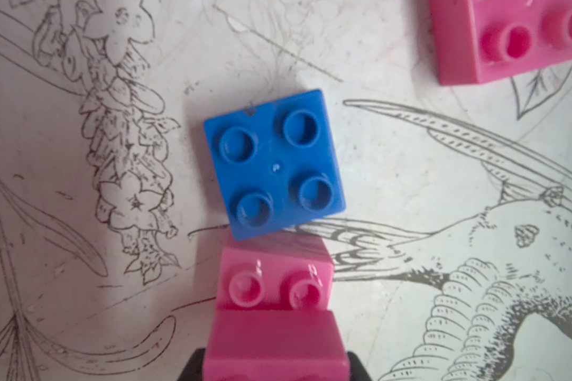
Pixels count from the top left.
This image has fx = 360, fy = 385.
To pick up the glossy blue square seen at (270, 142), how wide is it across? Approximately 0.03 m.
In this picture, how far from the camera is the pink brick seen at (513, 15)? Approximately 0.09 m.
